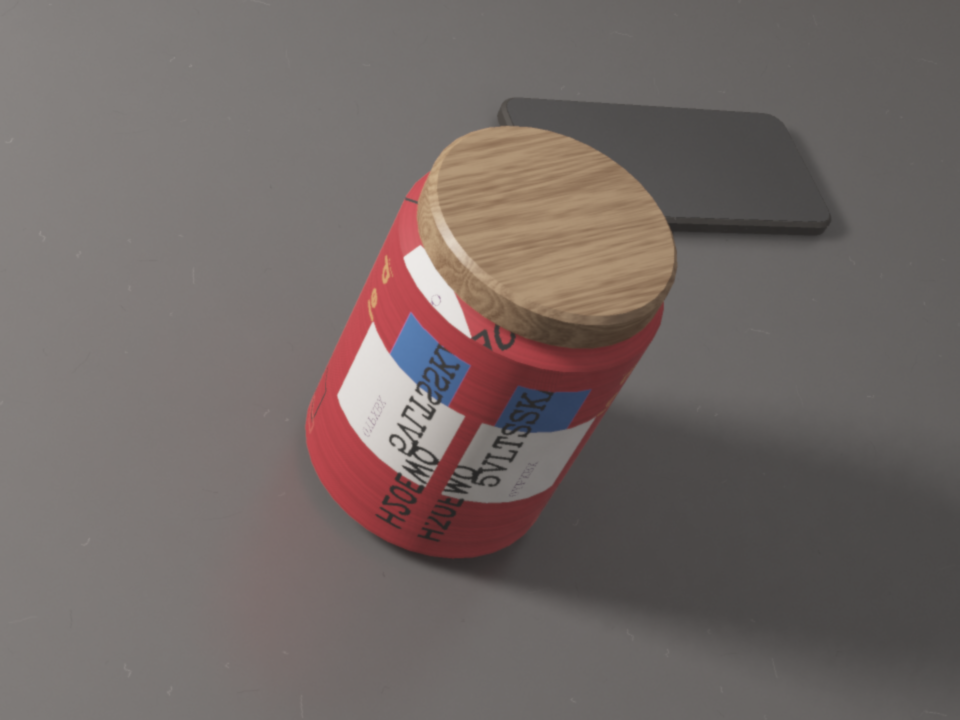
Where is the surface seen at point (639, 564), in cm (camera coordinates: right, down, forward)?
(5.7, 7.3, 68.9)

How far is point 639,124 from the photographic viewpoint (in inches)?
33.06

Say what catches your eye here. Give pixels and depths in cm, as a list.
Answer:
- phone (694, 162): 83.6 cm

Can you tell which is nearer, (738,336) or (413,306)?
(413,306)

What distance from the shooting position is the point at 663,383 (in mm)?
753

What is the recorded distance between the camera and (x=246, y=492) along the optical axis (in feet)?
2.126

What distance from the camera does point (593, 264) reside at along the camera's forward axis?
1.925 ft

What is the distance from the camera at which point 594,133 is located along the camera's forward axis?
82.4 centimetres

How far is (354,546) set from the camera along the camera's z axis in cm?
64.9

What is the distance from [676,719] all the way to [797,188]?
290 millimetres

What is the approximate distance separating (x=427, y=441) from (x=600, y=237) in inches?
3.33

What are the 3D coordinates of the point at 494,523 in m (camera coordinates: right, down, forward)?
(0.005, 0.054, 0.642)

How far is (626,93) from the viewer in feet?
2.837

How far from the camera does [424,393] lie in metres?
0.600

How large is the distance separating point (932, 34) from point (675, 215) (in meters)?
0.257

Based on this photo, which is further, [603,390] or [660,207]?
[660,207]

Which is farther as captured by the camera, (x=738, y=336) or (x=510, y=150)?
(x=738, y=336)

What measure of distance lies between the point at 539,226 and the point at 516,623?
145 mm
